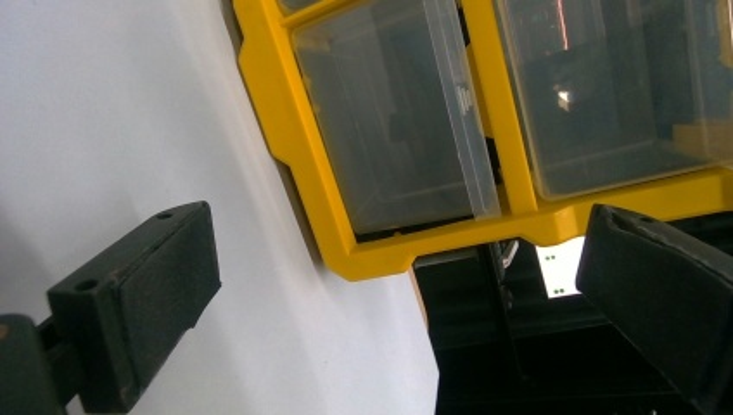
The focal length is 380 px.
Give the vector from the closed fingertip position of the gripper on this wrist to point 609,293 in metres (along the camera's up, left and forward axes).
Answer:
(-0.010, -0.045, -0.030)

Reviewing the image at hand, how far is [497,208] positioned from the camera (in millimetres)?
177

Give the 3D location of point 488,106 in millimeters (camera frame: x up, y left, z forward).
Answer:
(46, -55, 167)

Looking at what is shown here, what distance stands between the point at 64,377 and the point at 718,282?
10.2cm

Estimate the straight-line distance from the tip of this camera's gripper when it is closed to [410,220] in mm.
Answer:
83

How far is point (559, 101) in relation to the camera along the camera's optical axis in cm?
16.1

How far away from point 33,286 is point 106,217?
2.6 centimetres

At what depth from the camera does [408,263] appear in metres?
0.191

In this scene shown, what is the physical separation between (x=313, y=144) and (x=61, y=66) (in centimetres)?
10.1

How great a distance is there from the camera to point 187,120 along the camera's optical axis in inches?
5.74

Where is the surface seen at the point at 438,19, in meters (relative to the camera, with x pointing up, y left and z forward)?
(0.078, -0.030, 0.154)

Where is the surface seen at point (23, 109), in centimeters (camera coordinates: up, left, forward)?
(2.5, 8.6, 9.4)

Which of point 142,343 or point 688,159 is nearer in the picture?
point 142,343

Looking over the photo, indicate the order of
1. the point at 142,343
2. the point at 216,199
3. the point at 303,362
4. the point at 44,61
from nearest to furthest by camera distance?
the point at 142,343 → the point at 44,61 → the point at 216,199 → the point at 303,362

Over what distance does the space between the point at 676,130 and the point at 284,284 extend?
0.600ft

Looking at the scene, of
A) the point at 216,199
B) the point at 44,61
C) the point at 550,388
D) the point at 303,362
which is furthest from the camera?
the point at 550,388

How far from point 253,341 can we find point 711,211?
196 mm

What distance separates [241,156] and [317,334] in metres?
0.099

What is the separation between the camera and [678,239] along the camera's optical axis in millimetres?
72

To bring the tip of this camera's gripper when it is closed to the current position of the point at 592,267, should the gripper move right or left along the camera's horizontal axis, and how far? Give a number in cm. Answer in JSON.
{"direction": "right", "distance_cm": 4.4}

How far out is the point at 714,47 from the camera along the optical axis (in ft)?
0.467

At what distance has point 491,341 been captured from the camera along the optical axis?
3.628 feet

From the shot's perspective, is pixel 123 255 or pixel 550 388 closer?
pixel 123 255

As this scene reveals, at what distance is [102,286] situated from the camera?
5.5 centimetres

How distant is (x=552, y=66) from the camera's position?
0.518 feet

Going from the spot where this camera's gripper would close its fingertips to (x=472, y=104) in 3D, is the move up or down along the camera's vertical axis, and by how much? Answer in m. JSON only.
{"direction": "up", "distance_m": 0.054}

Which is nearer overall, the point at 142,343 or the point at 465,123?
the point at 142,343
